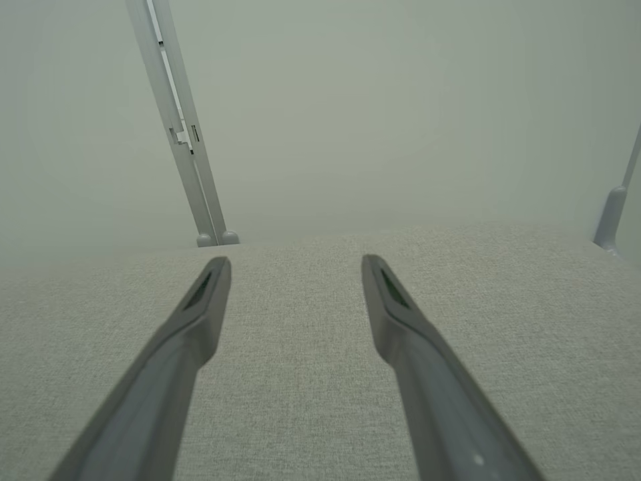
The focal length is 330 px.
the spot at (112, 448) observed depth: 0.05 m
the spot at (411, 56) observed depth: 0.66 m
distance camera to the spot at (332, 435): 0.22 m
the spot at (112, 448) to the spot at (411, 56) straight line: 0.76 m
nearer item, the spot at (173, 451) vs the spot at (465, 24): The spot at (173, 451)
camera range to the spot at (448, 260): 0.39 m
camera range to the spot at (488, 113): 0.72 m
